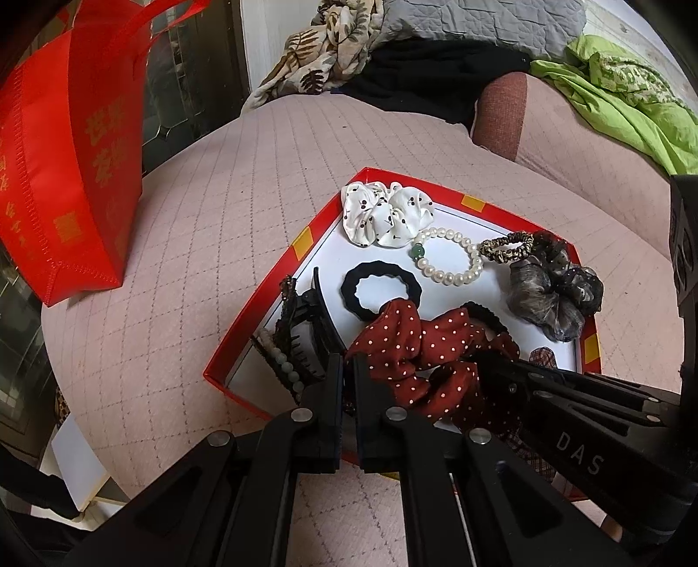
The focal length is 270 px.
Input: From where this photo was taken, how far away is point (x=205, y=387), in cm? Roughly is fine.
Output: 16
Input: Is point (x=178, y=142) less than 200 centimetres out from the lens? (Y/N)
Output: Y.
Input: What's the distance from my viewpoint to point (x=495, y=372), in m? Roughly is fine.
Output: 0.11
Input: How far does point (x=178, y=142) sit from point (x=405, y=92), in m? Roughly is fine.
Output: 0.73
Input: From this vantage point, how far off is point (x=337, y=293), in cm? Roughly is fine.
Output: 20
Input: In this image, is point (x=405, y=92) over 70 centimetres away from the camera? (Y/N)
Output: N.
